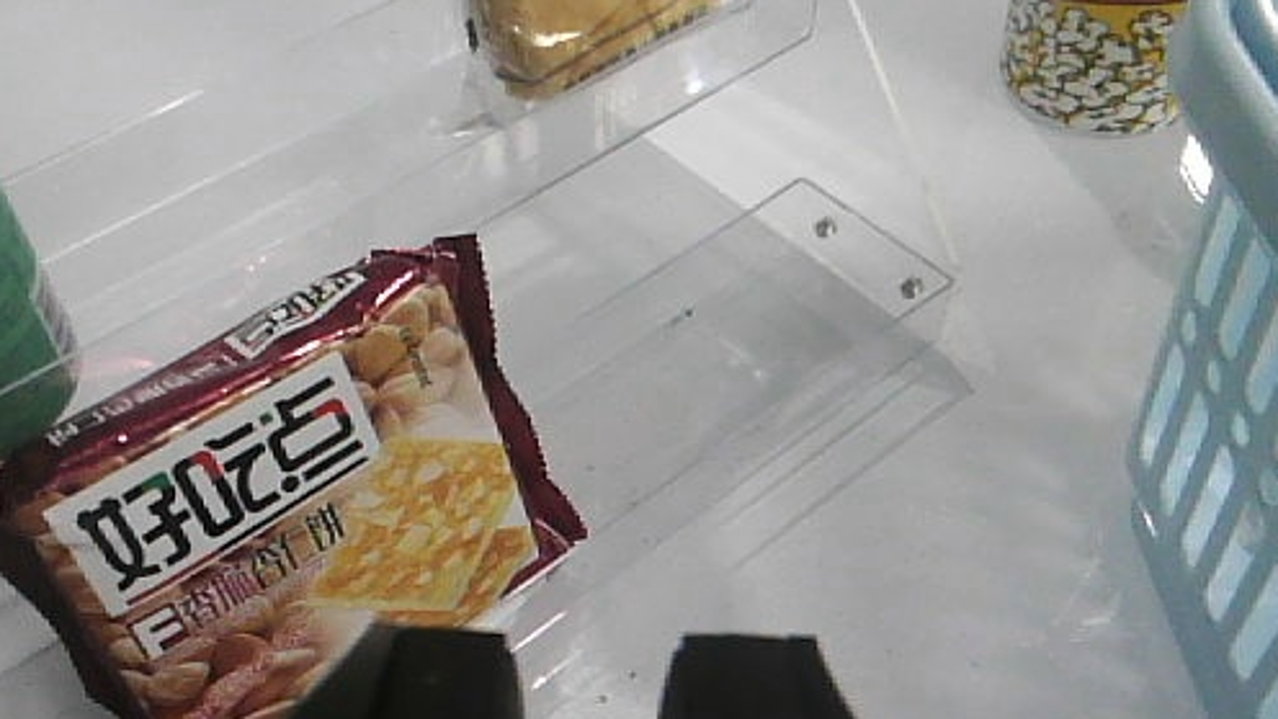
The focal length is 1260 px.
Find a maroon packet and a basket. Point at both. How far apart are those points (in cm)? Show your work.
Maroon packet: pixel (323, 472), depth ≈ 33.3 cm
Basket: pixel (1274, 457), depth ≈ 32.3 cm
Offset in the image plane ≈ 24.4 cm
Depth offset = 33.3 - 32.3 = 1.0 cm
Distance = sqrt(offset in the image plane^2 + depth offset^2) = sqrt(24.4^2 + 1.0^2) = 24.4 cm
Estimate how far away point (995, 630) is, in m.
0.407
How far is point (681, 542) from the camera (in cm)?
43.3
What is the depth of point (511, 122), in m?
0.394
